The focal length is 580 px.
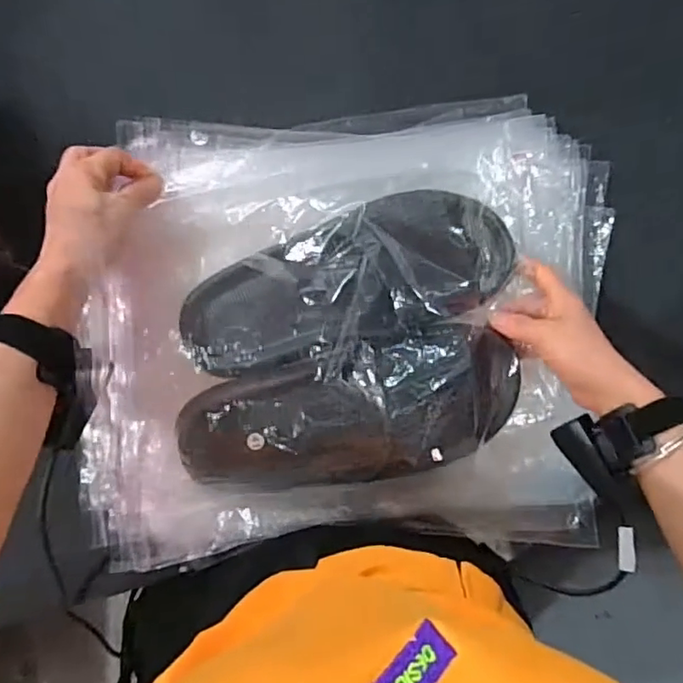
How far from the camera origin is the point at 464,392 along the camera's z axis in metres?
0.442

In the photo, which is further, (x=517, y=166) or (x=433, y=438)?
(x=517, y=166)

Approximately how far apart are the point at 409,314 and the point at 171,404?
207 mm

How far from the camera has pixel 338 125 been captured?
53.6 centimetres

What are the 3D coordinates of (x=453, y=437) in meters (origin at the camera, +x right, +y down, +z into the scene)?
(0.085, 0.073, 0.442)

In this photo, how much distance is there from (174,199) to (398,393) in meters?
0.233

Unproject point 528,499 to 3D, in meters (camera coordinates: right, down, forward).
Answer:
(0.160, 0.135, 0.496)

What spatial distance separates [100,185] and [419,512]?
35.3cm

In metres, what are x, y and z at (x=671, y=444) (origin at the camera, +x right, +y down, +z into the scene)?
(0.214, 0.067, 0.376)

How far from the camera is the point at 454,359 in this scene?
433 mm

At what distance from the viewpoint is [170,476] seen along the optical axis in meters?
0.470

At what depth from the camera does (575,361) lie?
43.0 cm

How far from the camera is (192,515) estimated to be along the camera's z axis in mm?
476

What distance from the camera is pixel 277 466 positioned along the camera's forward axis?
457 millimetres

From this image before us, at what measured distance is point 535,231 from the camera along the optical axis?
1.653 feet

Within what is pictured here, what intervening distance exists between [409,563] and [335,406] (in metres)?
0.118

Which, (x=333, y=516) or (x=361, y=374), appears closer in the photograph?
(x=361, y=374)

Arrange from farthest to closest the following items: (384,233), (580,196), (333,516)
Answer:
1. (580,196)
2. (333,516)
3. (384,233)

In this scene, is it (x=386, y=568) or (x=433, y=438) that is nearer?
(x=386, y=568)

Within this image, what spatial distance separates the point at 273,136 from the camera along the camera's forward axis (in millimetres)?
492

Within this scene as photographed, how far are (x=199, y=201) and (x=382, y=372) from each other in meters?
0.203

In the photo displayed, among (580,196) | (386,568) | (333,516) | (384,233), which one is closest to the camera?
(386,568)

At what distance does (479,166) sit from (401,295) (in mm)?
142
